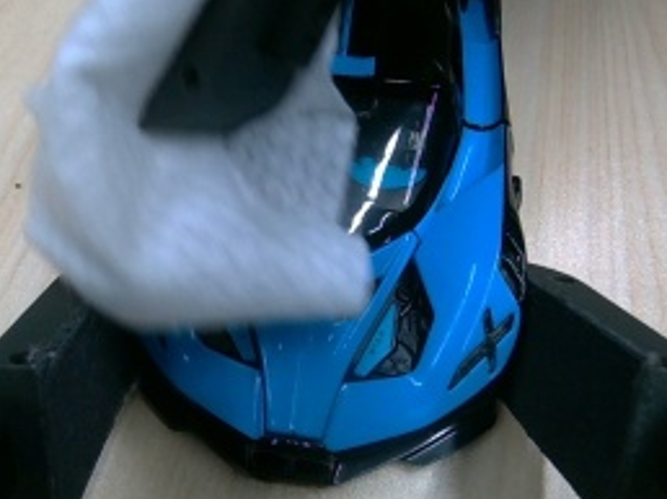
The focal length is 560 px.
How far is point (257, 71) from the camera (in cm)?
7.0
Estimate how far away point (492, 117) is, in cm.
9.1
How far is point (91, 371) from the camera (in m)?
0.07
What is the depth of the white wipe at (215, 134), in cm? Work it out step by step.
Physical size ≈ 3.9 cm
Edge pixels: (43, 144), (355, 126)
Size in the image = √((355 − 43)² + (144 − 126)²) = 313 px
Depth = focal length × physical size / size in the image = 560 × 3.9 / 313 = 7.0 cm
